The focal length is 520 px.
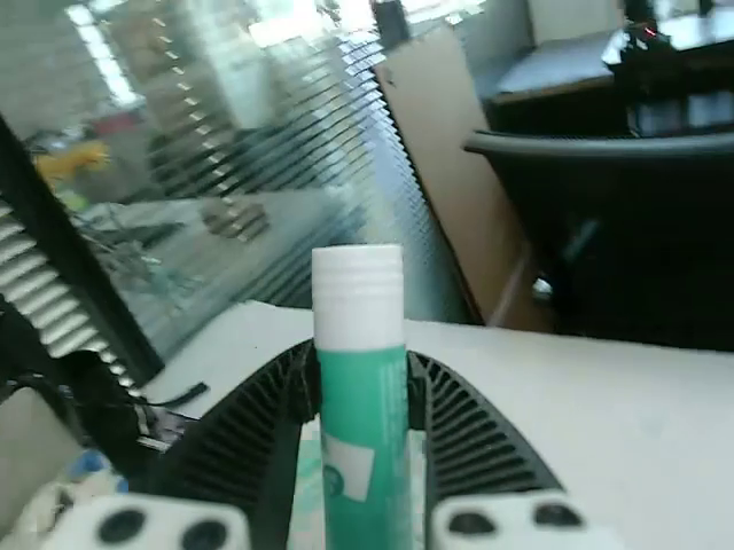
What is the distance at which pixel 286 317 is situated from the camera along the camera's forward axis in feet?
2.542

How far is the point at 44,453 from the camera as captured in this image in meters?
0.463

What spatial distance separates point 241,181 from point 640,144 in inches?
24.74

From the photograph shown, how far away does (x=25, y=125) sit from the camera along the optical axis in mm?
626

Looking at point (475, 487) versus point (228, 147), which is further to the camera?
point (228, 147)

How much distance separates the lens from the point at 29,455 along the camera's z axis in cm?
45.5

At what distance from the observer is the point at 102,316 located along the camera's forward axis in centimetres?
69.3

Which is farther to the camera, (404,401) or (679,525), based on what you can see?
(679,525)

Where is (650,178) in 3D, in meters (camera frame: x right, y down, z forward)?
(0.248, -0.089, 0.475)

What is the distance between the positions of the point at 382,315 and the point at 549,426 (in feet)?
1.284

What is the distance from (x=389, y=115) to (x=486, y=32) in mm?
561

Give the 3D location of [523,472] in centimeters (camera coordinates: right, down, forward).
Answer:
(2.4, 3.3, 8.6)

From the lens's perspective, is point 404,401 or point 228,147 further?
point 228,147

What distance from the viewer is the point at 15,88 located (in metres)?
0.614

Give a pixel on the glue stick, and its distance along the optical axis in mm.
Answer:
(358, 401), 122 mm

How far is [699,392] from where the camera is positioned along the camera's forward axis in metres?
0.440

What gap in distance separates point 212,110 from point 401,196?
0.490 meters

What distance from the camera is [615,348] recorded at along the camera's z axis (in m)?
0.512
